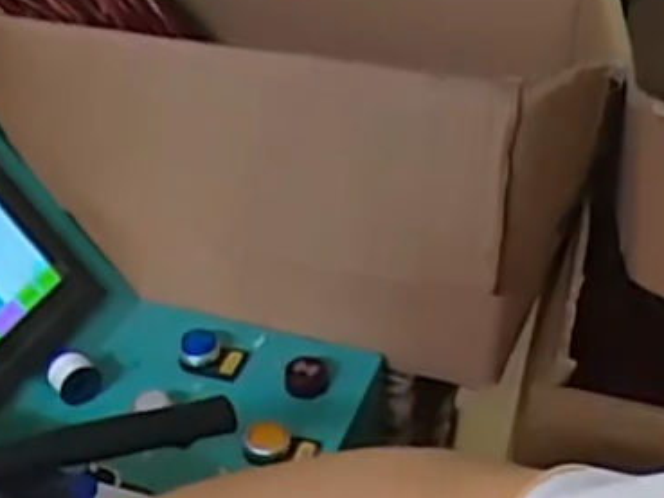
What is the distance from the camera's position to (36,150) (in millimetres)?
739

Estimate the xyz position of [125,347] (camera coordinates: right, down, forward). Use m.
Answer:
(-0.144, 0.069, 0.722)

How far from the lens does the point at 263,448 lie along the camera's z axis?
2.074ft

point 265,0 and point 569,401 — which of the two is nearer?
point 569,401

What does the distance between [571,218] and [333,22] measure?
0.300 metres

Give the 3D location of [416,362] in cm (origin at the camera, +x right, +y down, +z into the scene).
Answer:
(6.0, 8.1, 73.7)

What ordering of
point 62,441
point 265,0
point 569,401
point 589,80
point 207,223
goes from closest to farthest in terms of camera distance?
point 62,441 → point 569,401 → point 589,80 → point 207,223 → point 265,0

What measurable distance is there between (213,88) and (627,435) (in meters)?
0.323

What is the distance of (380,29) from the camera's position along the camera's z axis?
35.41 inches

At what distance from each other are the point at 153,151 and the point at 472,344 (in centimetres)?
25.4

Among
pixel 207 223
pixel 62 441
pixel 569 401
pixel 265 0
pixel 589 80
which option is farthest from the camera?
pixel 265 0

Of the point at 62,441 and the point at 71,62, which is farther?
the point at 71,62

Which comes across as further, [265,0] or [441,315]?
[265,0]

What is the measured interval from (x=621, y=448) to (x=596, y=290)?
23.2 centimetres

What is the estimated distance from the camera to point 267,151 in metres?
0.660

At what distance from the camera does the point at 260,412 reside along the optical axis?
26.98 inches

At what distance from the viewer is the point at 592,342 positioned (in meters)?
0.817

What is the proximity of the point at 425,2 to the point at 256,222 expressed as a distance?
0.265 meters

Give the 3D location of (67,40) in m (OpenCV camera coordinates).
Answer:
(-0.169, -0.133, 0.665)

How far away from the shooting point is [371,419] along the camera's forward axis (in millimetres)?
776

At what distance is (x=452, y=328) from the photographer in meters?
0.712

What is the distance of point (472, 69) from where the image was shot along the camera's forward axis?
923 millimetres

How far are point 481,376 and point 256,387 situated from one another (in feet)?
0.528
